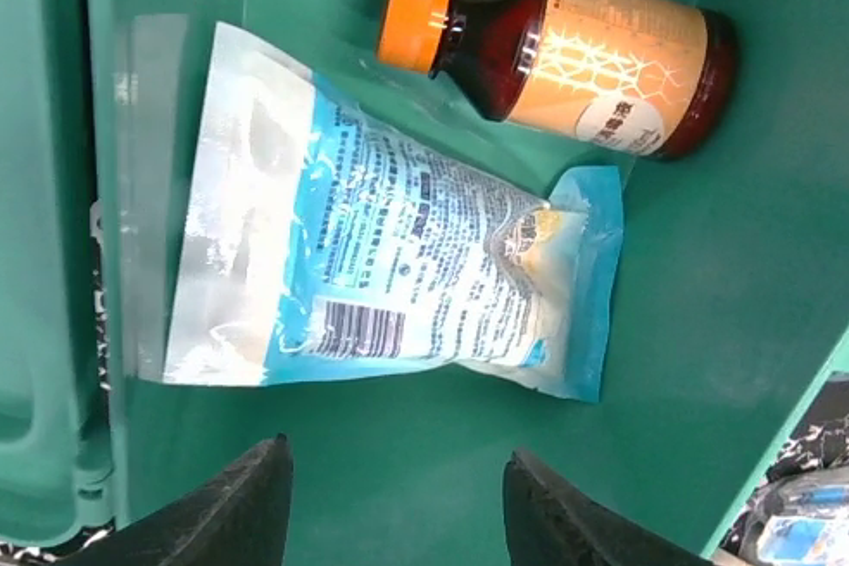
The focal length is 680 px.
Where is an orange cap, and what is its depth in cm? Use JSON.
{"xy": [416, 14], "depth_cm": 18.2}
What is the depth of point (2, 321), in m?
0.159
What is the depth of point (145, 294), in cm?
15.4
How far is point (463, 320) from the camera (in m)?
0.215
